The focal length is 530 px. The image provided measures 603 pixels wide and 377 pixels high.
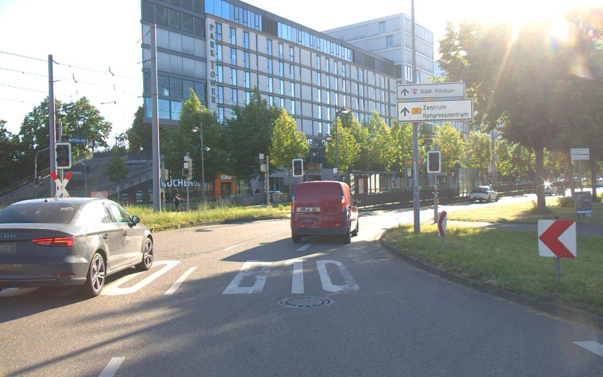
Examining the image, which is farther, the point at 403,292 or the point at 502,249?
the point at 502,249

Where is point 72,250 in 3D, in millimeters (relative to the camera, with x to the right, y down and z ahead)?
(-3034, 782, 6988)

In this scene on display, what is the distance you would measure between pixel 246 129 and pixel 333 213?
156 feet

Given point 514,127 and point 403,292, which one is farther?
point 514,127

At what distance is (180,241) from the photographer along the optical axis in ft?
52.2

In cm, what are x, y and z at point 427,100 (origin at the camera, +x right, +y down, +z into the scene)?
(418, -278, 1733)

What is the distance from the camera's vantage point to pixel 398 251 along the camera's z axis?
484 inches

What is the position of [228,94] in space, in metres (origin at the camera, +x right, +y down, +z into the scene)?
(-10.78, -13.26, 77.81)

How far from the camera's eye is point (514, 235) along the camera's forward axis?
15743 mm

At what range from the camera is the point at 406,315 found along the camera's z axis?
6588 millimetres

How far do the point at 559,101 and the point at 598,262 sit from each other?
15.9 metres

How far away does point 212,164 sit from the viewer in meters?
56.7

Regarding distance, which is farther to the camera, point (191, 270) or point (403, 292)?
point (191, 270)

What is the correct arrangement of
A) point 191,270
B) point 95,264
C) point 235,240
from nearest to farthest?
point 95,264 → point 191,270 → point 235,240

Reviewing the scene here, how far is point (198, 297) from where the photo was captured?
772 cm

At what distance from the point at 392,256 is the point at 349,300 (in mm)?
5137

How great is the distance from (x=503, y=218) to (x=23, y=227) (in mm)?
21315

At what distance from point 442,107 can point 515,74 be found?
6824 millimetres

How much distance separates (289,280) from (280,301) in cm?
170

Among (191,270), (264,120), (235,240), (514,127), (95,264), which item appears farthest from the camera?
(264,120)

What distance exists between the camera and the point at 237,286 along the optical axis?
8.64m

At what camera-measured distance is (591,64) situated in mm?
21532

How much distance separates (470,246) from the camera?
1184 centimetres
